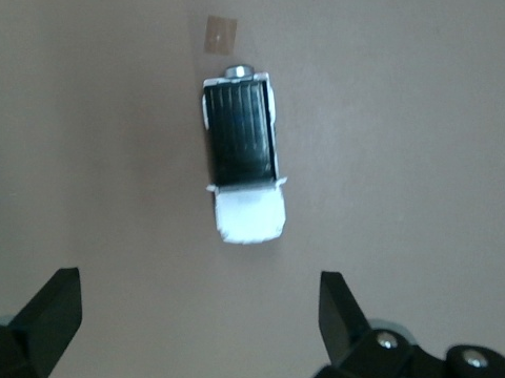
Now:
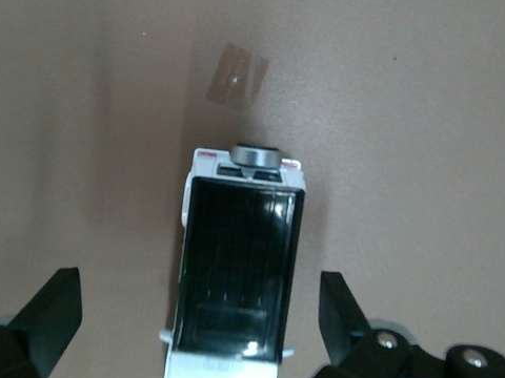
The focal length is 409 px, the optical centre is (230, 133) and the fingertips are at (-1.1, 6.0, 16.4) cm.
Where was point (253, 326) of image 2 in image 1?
[256, 158]
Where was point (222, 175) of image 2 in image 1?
[220, 83]
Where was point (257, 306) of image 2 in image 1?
[254, 147]
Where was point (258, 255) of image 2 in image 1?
[250, 125]
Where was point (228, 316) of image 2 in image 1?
[241, 158]
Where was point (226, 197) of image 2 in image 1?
[224, 94]
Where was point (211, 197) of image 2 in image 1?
[216, 96]
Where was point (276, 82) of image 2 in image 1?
[244, 32]
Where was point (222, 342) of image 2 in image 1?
[242, 172]
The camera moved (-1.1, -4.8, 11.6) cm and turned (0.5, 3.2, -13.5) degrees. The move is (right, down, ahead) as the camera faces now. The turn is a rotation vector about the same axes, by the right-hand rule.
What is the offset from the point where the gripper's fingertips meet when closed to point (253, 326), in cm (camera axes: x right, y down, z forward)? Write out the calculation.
Match in image 1: (256, 158)
Lens distortion: small
With the camera's turn undone = (256, 158) rotated by (-0.5, -3.2, 13.5) degrees = (226, 164)
Parallax in y = 164 - 326 = -162 px
Pixels from centre = 164 - 133 = 31 px
Depth = (focal length × move down - pixels from centre × move ahead) / parallax = (409 × (-4.8) - 31 × 11.6) / (-162) = (-1963.2 - 359.6) / (-162) = -2322.8 / (-162) = 14.3 cm
Right of the camera = (x - centre x) × depth / focal length = (253 - 230) × 14.3 / 409 = 0.8 cm
Down from the camera = (y - centre y) × depth / focal length = (326 - 133) × 14.3 / 409 = 6.7 cm
From the fingertips = (right, down, depth) - fingertips = (0.8, 6.7, 14.3) - (-1.1, 6.0, 16.4) = (1.9, 0.7, -2.1) cm
Would closing now pinch that exact spot? yes
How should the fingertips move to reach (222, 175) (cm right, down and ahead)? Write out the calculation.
Match in image 1: (220, 83)
Lens distortion: small
With the camera's turn undone = (220, 83) rotated by (-0.5, -3.2, 13.5) degrees = (209, 83)
Parallax in y = 83 - 175 = -92 px
Pixels from centre = 83 - 133 = -50 px
Depth = (focal length × move down - pixels from centre × move ahead) / parallax = (409 × (-4.8) - (-50) × 11.6) / (-92) = (-1963.2 - (-580)) / (-92) = -1383.2 / (-92) = 15.0 cm
Right of the camera = (x - centre x) × depth / focal length = (222 - 230) × 15.0 / 409 = -0.3 cm
Down from the camera = (y - centre y) × depth / focal length = (175 - 133) × 15.0 / 409 = 1.5 cm
From the fingertips = (right, down, depth) - fingertips = (-0.3, 1.5, 15.0) - (-1.1, 6.0, 16.4) = (0.8, -4.5, -1.4) cm
Would closing now pinch that exact spot? no
